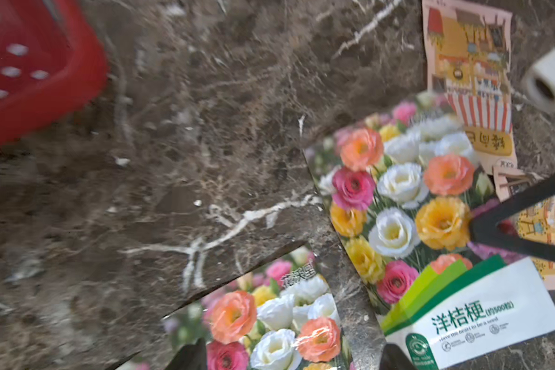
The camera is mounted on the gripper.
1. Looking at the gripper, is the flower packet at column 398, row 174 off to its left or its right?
Right
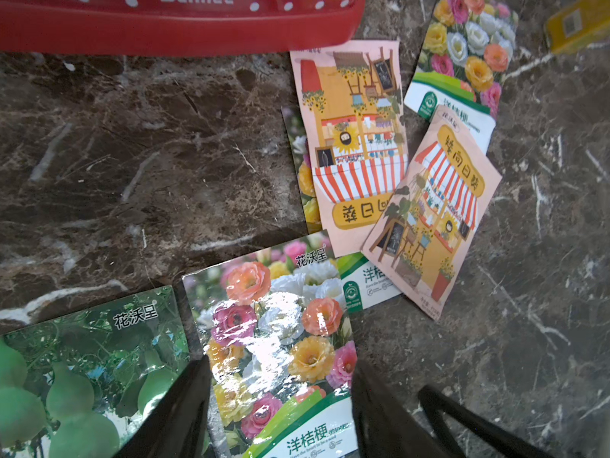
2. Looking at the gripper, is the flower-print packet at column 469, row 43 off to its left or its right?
Right
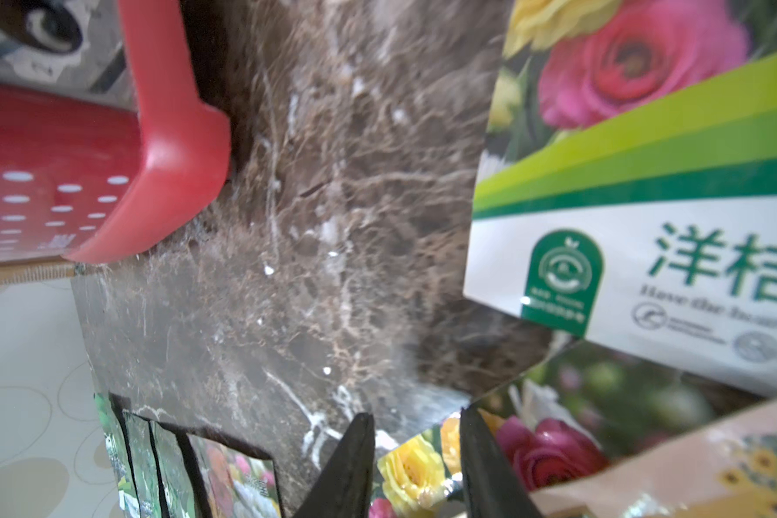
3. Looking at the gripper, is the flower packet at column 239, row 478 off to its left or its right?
Left
